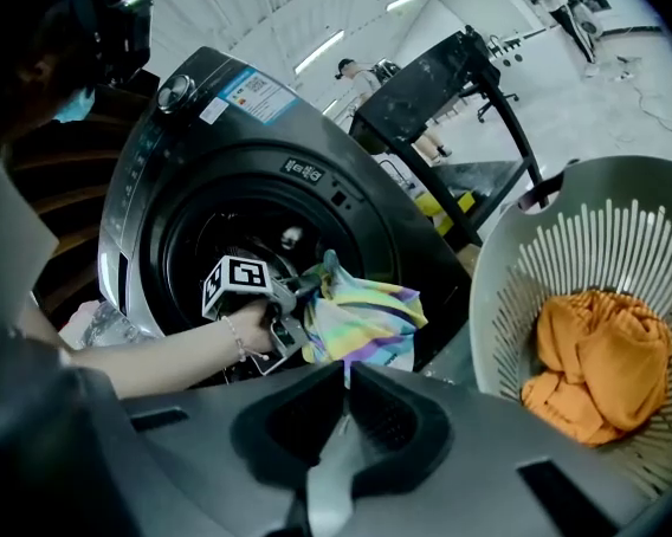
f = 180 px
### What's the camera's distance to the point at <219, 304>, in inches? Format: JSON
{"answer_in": 8.4}

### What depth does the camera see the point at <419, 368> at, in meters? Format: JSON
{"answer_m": 0.419}

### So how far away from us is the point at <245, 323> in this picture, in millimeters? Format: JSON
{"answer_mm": 211}

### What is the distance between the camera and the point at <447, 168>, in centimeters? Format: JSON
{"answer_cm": 85.3}

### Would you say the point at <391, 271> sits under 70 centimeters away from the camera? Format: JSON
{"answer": true}

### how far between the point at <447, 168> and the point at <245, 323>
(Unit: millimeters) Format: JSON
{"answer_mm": 1194}

